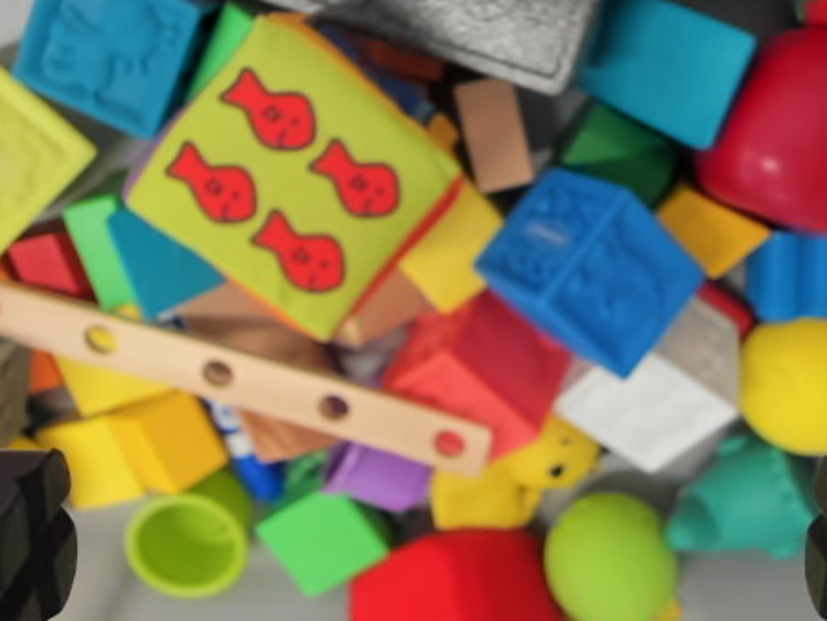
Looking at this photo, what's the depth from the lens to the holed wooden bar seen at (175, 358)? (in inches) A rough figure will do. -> The holed wooden bar seen at (175, 358) sits about 16 in away.
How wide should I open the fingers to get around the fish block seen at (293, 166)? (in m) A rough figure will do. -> Roughly 0.08 m.
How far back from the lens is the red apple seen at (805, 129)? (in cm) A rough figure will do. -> Close to 34 cm.
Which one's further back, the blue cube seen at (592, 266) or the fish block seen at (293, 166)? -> The blue cube, I'd say.
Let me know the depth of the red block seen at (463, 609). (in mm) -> About 403 mm.
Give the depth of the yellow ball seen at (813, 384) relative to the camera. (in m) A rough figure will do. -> Estimated at 0.39 m.
